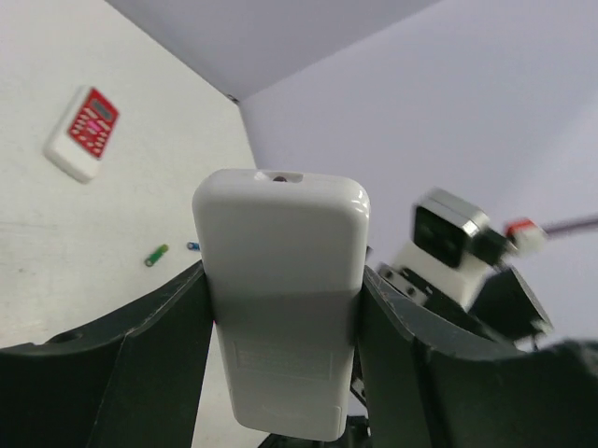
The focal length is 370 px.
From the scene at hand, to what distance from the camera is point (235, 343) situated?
0.460 feet

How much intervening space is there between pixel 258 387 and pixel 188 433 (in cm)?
4.6

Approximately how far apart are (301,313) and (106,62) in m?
0.531

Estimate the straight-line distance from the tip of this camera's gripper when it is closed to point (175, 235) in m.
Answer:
0.404

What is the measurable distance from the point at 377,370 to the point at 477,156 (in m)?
0.785

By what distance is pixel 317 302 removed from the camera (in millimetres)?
124

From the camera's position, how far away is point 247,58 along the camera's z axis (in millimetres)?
831

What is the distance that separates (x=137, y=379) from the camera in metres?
0.076

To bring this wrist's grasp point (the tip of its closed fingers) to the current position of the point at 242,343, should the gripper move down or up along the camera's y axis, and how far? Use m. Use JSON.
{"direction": "down", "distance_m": 0.027}

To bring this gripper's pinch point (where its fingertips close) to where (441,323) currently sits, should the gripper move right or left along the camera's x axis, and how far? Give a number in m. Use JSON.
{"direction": "right", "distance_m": 0.039}

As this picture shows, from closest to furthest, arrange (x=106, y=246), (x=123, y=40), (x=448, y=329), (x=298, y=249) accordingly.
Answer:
(x=448, y=329) < (x=298, y=249) < (x=106, y=246) < (x=123, y=40)

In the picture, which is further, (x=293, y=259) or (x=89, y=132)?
(x=89, y=132)

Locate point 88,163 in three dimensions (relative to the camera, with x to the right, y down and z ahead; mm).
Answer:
(-225, -70, 393)

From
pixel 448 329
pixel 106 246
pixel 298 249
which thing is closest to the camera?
pixel 448 329

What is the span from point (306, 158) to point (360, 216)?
81.8cm

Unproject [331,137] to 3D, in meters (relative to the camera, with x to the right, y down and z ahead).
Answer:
(0.083, -0.219, 0.890)

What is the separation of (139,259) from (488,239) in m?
0.373

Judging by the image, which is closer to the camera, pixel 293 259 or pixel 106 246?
pixel 293 259

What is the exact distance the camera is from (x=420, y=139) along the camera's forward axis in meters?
0.814

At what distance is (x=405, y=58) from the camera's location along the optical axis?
2.759ft

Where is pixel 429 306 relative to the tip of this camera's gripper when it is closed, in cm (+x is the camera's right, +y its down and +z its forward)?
(9.2, 3.5, 9.2)

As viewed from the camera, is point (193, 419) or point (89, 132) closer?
point (193, 419)

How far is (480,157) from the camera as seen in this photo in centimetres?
76.8

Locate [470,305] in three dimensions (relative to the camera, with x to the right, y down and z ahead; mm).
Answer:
(136, 61, 286)

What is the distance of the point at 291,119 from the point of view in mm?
933

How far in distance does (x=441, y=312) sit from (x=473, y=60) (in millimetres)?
754

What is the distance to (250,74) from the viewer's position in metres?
0.889
